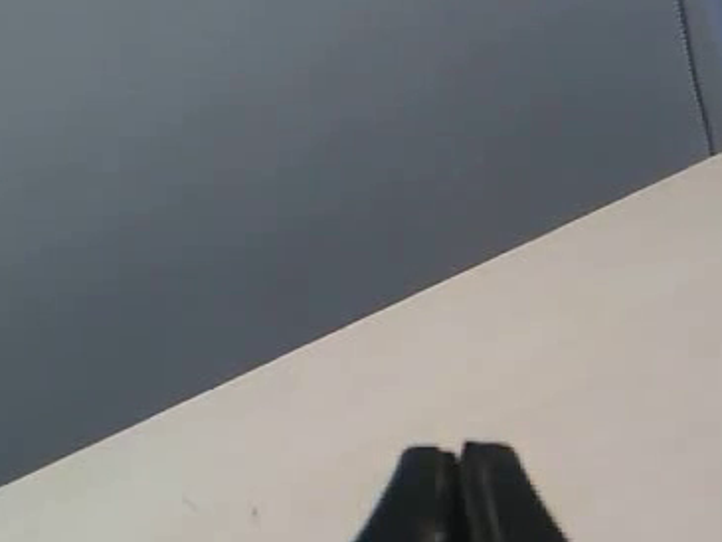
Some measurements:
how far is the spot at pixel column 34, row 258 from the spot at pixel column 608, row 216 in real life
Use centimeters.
49.1 centimeters
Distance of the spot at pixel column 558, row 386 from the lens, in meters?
0.523 meters
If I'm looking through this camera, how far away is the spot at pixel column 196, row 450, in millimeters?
633 millimeters
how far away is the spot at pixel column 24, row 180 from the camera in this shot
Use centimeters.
84.8 centimeters
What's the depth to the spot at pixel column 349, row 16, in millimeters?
861 millimeters
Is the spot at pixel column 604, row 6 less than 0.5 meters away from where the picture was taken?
nope
